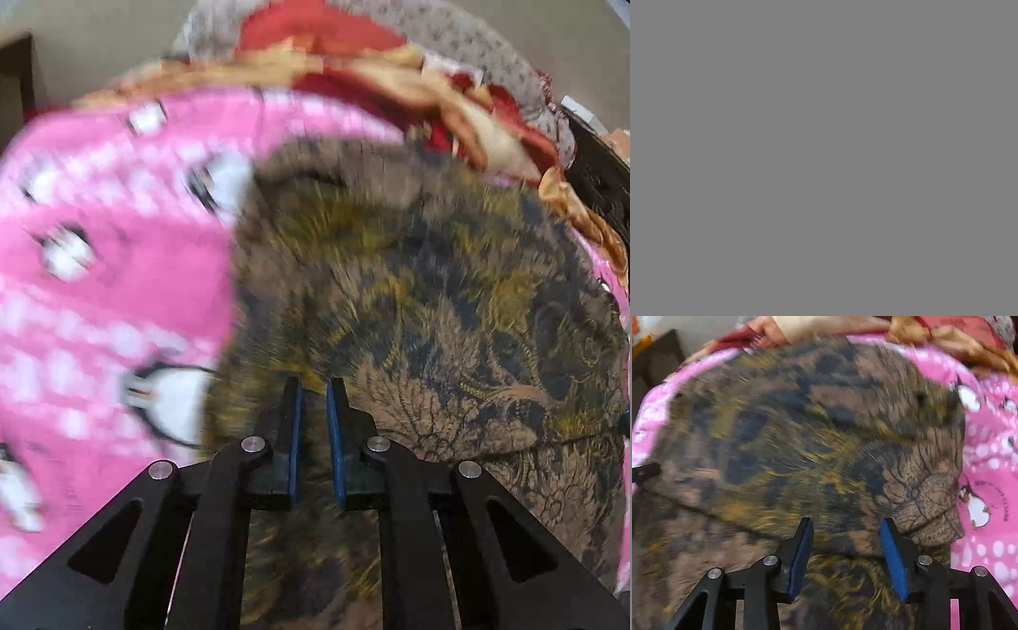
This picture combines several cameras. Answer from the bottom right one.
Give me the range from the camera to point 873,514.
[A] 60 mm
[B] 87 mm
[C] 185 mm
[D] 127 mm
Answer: D
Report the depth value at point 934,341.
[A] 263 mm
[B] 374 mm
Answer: A
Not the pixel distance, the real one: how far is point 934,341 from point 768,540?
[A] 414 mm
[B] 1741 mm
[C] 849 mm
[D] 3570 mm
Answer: A
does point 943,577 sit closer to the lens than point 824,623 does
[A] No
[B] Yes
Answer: B
